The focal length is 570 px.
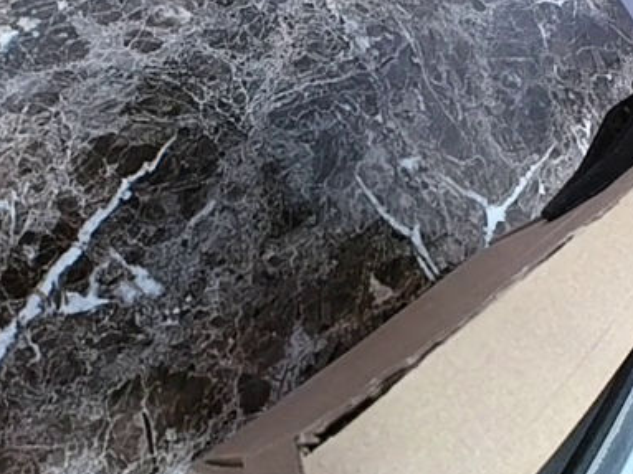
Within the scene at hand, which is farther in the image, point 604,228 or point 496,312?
point 604,228

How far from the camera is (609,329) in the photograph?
16.8cm

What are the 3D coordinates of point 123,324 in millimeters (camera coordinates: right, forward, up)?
(-79, 221, -35)

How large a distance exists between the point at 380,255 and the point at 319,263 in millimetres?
36

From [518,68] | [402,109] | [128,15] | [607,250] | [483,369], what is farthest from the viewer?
[518,68]

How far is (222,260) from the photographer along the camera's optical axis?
0.817ft

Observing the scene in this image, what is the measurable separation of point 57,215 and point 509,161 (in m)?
0.28

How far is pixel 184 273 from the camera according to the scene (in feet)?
0.79

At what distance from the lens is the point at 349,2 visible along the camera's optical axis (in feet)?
1.10

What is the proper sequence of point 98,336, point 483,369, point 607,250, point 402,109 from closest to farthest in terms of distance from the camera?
point 483,369
point 607,250
point 98,336
point 402,109

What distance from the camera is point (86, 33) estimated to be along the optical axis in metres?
0.25

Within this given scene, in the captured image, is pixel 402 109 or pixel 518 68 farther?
pixel 518 68

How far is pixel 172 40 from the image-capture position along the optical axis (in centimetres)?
26.9

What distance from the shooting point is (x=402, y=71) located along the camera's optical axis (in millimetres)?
337

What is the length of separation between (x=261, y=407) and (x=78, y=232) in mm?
108

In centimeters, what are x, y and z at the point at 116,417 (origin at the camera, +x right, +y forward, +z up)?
(-8.0, 20.8, -7.0)

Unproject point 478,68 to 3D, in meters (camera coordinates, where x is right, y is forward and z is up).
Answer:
(0.111, 0.375, 0.119)

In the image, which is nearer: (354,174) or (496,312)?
(496,312)

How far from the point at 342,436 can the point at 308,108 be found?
0.674 ft

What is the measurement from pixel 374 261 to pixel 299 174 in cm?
5.8

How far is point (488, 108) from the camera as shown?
0.37 m

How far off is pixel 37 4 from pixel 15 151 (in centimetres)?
8.0

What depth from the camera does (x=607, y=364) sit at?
0.16 metres
